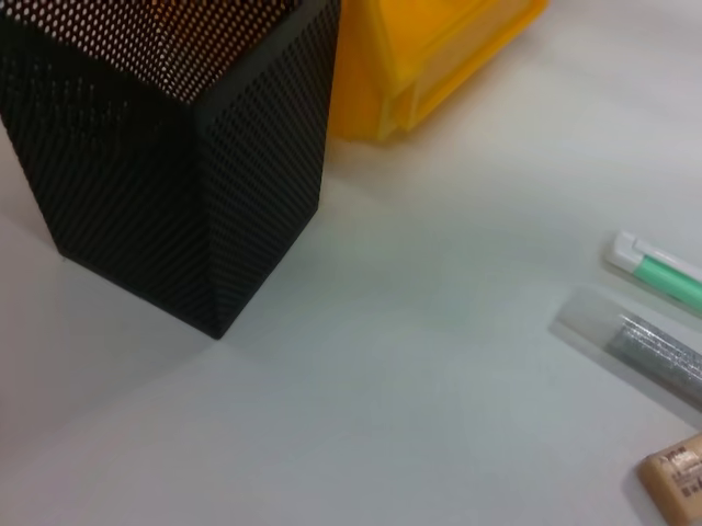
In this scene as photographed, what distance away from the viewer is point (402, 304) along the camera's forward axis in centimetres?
25.2

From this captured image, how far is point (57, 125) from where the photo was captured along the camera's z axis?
17.6cm

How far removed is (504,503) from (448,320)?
0.067 m

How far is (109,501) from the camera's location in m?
0.205

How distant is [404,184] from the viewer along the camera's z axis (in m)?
0.284

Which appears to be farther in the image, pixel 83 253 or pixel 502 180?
pixel 502 180

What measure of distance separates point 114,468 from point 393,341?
102 mm

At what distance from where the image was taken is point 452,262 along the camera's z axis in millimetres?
265

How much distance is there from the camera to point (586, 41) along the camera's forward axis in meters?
0.348

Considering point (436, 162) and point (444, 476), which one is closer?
point (444, 476)

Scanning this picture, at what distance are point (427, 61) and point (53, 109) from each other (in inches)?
4.87

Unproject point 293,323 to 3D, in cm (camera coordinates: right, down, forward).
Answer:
(-1.8, 2.1, 24.3)

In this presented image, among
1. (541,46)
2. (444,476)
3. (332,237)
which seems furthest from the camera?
(541,46)

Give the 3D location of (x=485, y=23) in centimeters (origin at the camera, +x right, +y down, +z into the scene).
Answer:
(5.6, -9.6, 26.5)

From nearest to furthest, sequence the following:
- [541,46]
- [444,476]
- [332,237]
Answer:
[444,476] → [332,237] → [541,46]

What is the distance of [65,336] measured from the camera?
23.1 cm

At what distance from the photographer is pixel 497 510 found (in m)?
0.214

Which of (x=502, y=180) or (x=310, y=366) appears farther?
(x=502, y=180)

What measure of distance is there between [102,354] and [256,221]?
73 millimetres

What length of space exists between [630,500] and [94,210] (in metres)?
0.193

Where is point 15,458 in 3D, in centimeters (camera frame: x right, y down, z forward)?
(-10.1, 6.0, 20.8)

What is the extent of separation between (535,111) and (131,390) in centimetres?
21.8

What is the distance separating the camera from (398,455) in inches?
8.69
